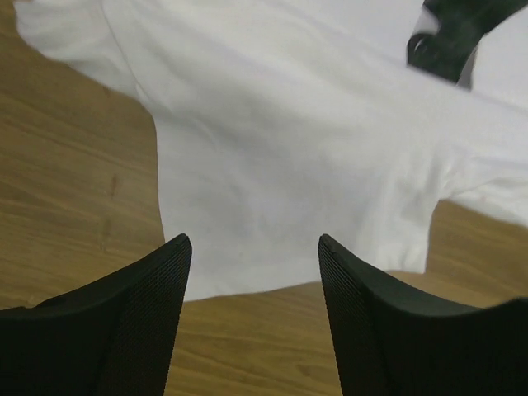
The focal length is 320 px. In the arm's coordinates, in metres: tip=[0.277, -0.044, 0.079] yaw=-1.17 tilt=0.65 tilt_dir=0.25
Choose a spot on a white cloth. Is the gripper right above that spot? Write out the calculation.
White cloth: at (298, 135)
Spot straight below the gripper: (245, 208)
Gap right in the picture ≈ 0.034 m
Gap up in the picture ≈ 0.046 m
Picture right, in the arm's axes = (cos(yaw), sin(yaw)) = (cos(-1.17), sin(-1.17)) = (0.390, -0.921)
Picture up, in the arm's axes = (-sin(yaw), cos(yaw)) = (0.921, 0.390)
Move = gap right * picture right + gap up * picture up = 0.034 * (0.390, -0.921) + 0.046 * (0.921, 0.390) = (0.056, -0.013) m
Target = tip + move = (0.277, -0.044) + (0.056, -0.013) = (0.333, -0.057) m
Length of the move = sqrt(0.056^2 + (-0.013)^2) = 0.057 m
Lined up (within 0.02 m)? 0.057 >= 0.02, so no
